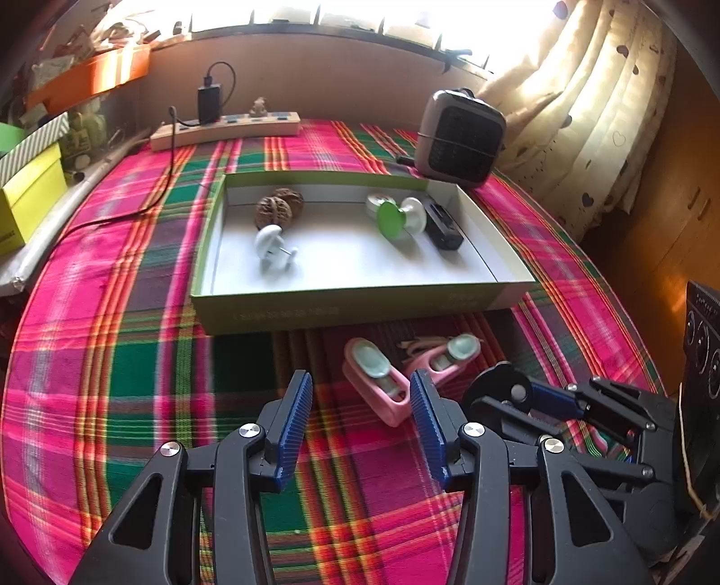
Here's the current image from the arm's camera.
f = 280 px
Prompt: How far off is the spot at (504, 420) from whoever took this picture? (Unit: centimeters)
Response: 12 cm.

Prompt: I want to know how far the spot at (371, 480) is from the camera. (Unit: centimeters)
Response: 12 cm.

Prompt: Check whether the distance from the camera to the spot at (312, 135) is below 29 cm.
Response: No.

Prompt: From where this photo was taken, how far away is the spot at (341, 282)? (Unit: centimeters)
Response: 19 cm.

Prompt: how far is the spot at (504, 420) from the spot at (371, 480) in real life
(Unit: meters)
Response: 0.07 m.

